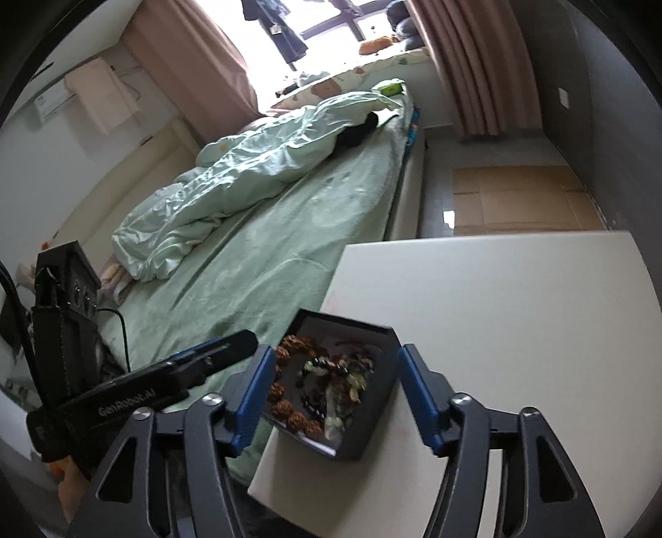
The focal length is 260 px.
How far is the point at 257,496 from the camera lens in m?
0.19

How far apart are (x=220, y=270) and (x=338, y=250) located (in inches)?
11.32

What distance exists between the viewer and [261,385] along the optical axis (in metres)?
0.10

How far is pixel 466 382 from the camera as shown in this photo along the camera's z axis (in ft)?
0.62

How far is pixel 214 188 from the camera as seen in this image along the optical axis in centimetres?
71.0

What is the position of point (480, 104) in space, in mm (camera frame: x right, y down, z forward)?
(802, -993, 966)

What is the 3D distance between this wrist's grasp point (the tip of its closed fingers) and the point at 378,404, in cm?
9.7

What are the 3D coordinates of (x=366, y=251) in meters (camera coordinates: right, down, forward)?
(0.044, -0.046, 0.349)

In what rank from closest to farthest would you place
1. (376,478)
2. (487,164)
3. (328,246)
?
1. (376,478)
2. (328,246)
3. (487,164)

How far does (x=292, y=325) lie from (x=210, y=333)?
22.7 cm

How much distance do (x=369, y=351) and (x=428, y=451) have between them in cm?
10.9

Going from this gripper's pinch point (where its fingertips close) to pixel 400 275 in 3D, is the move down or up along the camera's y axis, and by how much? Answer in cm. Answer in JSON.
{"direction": "up", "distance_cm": 4.8}

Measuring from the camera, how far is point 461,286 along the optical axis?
24.9cm

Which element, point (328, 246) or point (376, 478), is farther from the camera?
point (328, 246)

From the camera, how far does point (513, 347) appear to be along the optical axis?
18.4cm

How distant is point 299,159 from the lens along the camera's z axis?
63.7 centimetres

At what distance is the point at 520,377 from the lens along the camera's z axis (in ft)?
0.54

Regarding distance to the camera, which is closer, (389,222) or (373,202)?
(373,202)

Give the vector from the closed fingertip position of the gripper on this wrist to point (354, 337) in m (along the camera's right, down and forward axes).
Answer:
(0.018, 0.013, 0.108)

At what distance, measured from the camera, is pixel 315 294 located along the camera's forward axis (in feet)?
1.15

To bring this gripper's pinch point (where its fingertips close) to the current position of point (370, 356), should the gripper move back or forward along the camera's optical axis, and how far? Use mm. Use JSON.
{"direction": "forward", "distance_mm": 100}

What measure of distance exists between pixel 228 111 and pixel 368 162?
1.67 meters

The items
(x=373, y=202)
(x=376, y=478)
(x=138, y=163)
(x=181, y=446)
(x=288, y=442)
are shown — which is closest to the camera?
(x=181, y=446)

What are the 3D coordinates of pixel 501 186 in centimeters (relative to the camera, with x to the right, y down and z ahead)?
(74.0, -43.8, 88.9)

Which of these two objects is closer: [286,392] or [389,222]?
[286,392]

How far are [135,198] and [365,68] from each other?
6.308 ft

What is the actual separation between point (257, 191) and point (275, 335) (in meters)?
0.49
